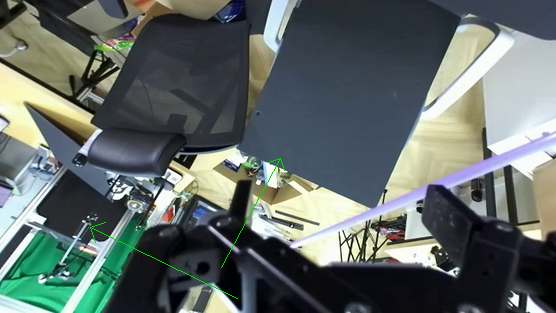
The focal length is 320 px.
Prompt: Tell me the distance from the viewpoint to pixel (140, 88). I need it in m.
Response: 1.03 m

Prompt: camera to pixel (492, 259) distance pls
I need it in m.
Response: 0.09 m

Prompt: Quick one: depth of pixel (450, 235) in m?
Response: 0.14 m

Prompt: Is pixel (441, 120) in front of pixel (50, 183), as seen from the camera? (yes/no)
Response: yes

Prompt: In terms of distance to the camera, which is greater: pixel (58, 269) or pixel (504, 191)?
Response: pixel (504, 191)

